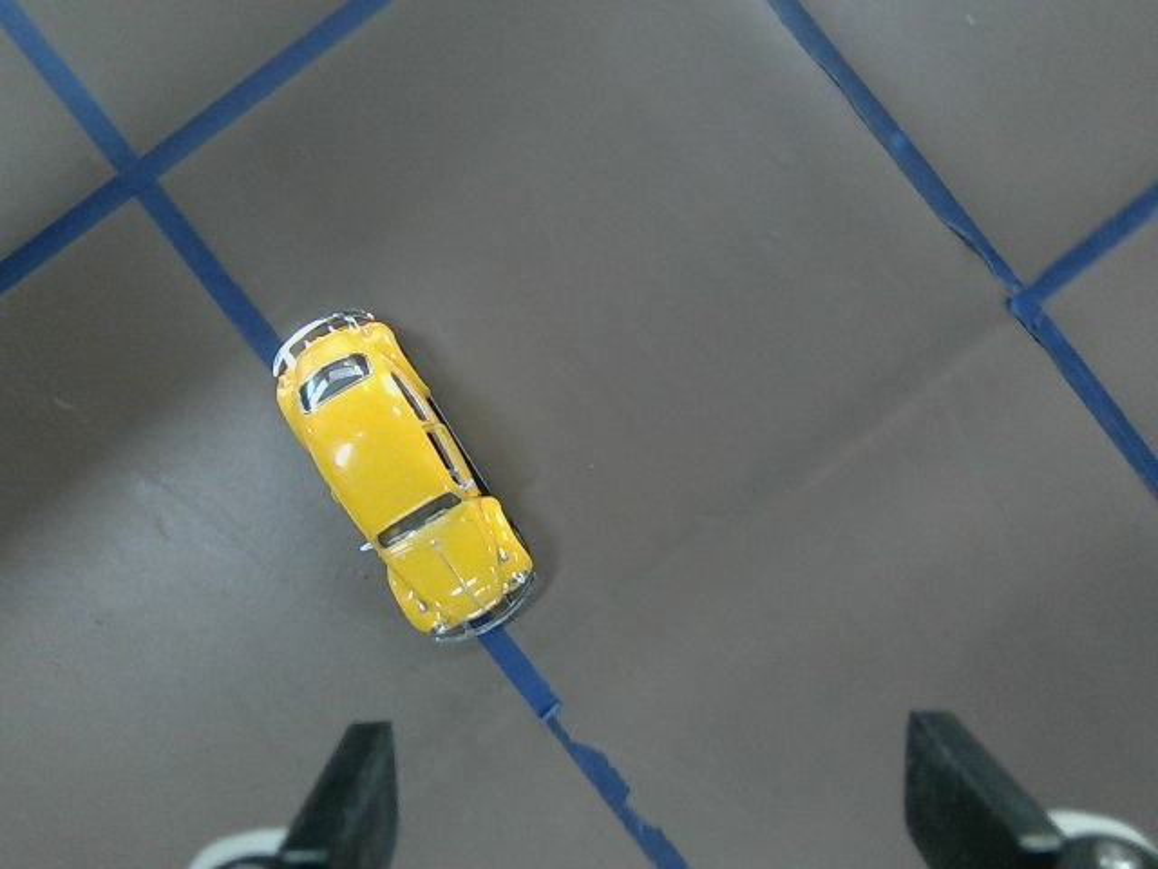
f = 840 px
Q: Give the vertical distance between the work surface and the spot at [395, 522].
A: ~40mm.
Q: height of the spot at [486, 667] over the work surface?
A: ~0mm.
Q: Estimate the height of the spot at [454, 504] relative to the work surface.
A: ~37mm.
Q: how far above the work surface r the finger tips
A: ~160mm.
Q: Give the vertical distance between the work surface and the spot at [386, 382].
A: ~37mm.
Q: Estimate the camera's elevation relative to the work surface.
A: ~321mm.
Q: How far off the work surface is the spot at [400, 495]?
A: ~41mm.
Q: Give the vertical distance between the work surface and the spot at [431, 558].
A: ~34mm.
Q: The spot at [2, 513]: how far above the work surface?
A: ~0mm.
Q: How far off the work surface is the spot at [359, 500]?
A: ~41mm.
